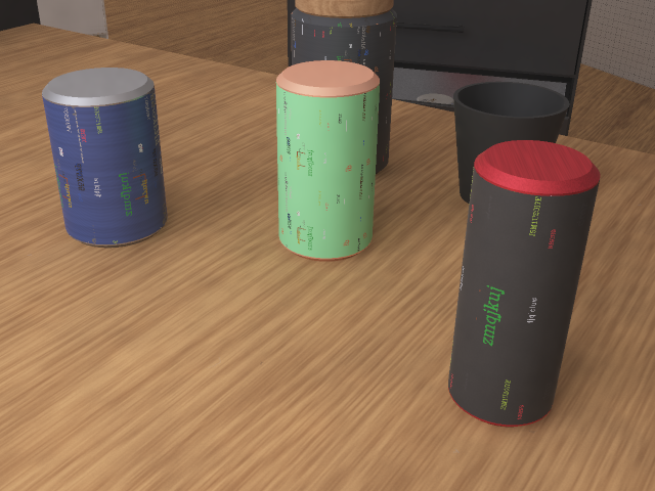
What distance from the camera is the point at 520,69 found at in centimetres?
153.4

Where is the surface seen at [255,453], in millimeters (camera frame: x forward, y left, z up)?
(364, 34, -100)

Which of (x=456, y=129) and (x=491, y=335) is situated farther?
(x=456, y=129)

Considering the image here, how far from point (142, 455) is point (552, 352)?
199 mm

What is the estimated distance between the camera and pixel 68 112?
1.578 ft

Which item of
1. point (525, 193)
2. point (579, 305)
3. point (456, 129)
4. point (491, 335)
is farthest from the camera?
point (456, 129)

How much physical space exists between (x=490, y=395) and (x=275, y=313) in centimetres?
14.8

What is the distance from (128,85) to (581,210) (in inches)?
12.19

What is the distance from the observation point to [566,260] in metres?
0.336

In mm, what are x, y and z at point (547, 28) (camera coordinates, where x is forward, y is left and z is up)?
(1484, -419, 416)

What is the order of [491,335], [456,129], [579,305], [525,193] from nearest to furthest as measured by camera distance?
[525,193] → [491,335] → [579,305] → [456,129]

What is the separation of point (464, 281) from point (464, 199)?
0.825ft

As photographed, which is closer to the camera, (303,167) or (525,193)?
(525,193)

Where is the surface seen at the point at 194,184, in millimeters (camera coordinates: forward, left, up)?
(626, 109, 50)

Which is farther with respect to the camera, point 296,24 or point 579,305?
point 296,24

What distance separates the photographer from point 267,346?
0.438 m

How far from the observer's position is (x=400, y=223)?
571 millimetres

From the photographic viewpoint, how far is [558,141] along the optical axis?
0.716 m

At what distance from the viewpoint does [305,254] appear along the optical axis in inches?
20.36

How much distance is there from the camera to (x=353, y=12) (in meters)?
0.564

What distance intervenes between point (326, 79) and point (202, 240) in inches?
5.93

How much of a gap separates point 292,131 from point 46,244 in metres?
0.199

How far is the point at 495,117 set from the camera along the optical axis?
54.3cm
